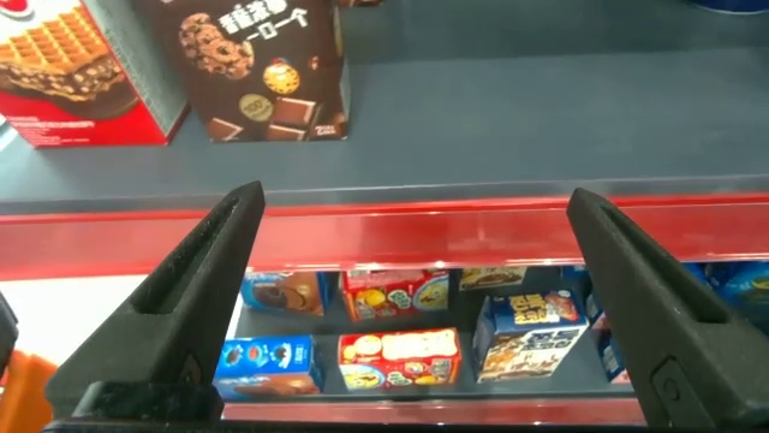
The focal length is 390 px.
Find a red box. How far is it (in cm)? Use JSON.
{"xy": [91, 94], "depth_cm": 21.4}
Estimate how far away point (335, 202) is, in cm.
21.3
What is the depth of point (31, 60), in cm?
20.0
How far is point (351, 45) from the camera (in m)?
0.305
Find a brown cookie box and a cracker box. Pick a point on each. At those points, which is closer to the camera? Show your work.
Brown cookie box: pixel (255, 49), depth ≈ 19.4 cm
Cracker box: pixel (388, 360), depth ≈ 45.1 cm
Compare the depths: 19.4 < 45.1
Answer: brown cookie box
